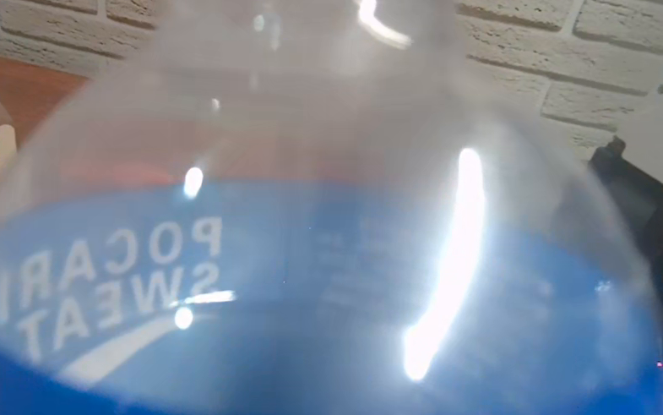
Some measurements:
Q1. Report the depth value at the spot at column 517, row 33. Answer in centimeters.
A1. 66 cm

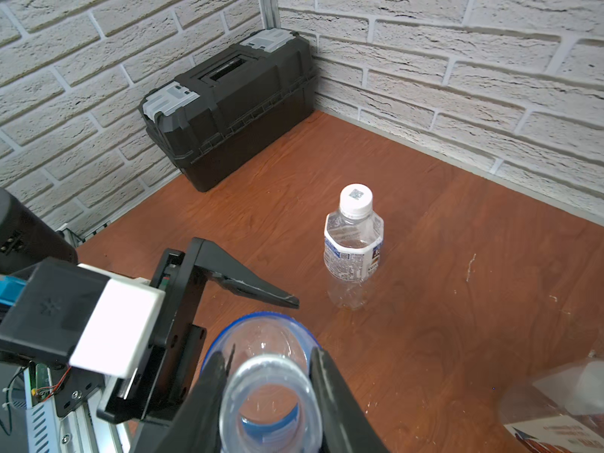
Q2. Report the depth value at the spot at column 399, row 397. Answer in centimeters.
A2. 34 cm

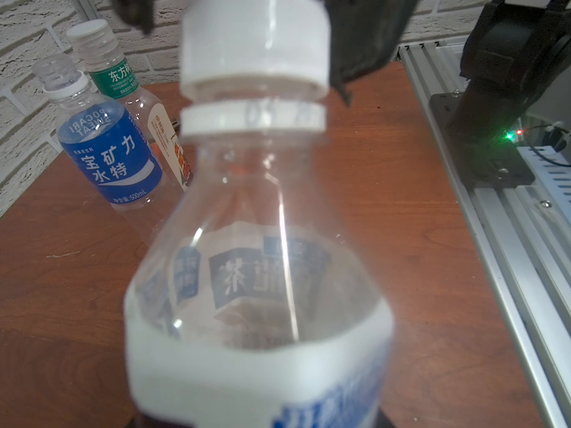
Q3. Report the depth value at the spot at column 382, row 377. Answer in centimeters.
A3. 21 cm

